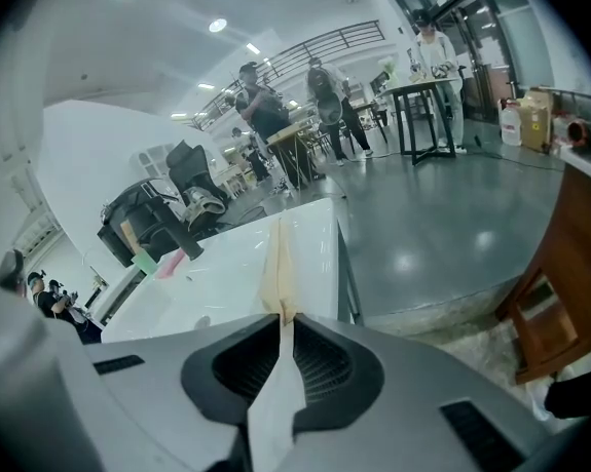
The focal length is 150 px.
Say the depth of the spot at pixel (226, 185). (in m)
3.868 m
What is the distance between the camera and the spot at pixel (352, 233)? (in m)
0.979 m
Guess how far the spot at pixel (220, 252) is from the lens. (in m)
0.321 m
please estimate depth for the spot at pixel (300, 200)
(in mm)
1762 mm
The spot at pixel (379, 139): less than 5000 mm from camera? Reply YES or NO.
YES
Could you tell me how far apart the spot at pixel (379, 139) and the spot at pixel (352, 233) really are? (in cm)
297.2 cm
